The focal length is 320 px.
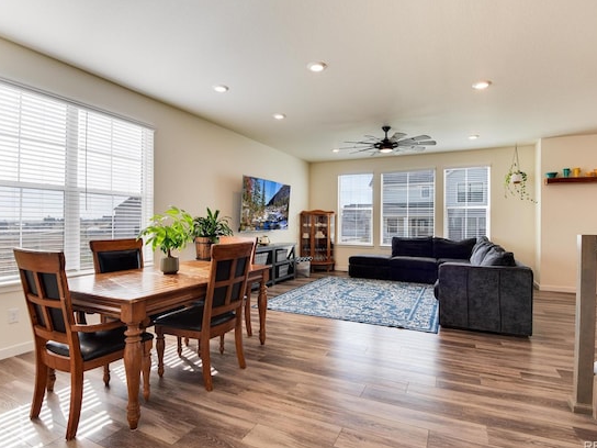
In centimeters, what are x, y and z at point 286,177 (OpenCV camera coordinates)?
(-25, -104, 715)

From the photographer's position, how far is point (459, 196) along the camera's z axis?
6.67 metres

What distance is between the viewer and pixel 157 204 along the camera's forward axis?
4.18 metres

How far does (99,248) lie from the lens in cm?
273

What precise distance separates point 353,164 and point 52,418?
685 centimetres

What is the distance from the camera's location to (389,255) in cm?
700

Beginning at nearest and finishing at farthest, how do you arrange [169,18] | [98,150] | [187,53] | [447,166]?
[169,18] < [187,53] < [98,150] < [447,166]

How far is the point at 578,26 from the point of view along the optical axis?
2.37 m

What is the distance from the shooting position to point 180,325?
2348 millimetres

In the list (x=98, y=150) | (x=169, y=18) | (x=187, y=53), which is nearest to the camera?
(x=169, y=18)

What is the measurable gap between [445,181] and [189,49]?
566 centimetres

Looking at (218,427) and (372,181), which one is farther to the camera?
(372,181)

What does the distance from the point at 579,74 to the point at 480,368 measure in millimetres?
3006

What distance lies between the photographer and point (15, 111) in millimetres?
2915

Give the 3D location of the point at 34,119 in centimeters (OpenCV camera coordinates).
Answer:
(-245, -97, 303)

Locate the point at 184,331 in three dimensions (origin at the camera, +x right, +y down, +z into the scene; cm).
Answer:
(-81, 76, 232)

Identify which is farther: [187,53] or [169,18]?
[187,53]

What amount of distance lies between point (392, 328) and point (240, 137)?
399 centimetres

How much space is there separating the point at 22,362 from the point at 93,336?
4.55ft

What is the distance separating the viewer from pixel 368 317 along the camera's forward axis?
3913mm

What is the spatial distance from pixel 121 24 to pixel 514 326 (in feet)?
14.9

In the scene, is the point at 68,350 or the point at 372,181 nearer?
the point at 68,350

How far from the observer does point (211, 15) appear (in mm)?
2383
